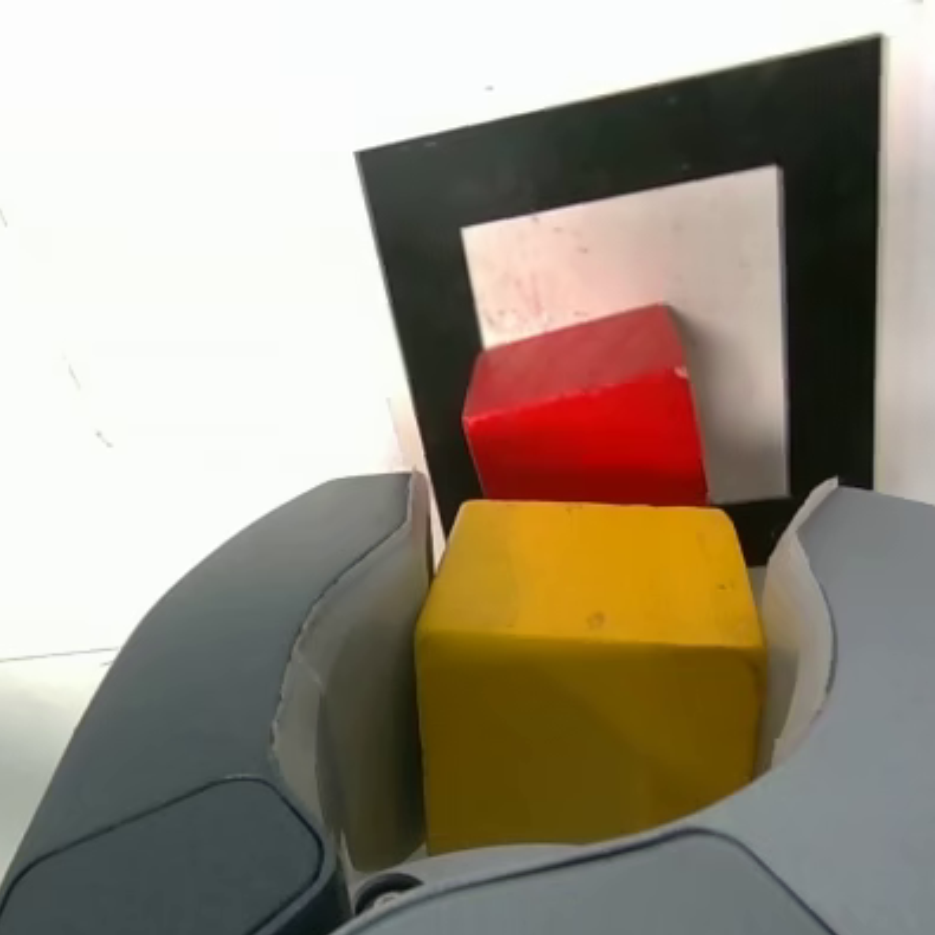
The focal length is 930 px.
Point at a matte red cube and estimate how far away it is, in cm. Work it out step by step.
Pixel: (576, 413)
Opposite edges: (469, 444), (693, 402)
Apparent span = sqrt((693 - 469)^2 + (444 - 402)^2) = 228 px
Physical span ≈ 4.0 cm
Distance = focal length * physical span / apparent span = 930 * 4.0 / 228 = 16.3 cm
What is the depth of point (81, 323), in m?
0.209
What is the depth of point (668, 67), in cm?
16.7
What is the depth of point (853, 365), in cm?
19.0
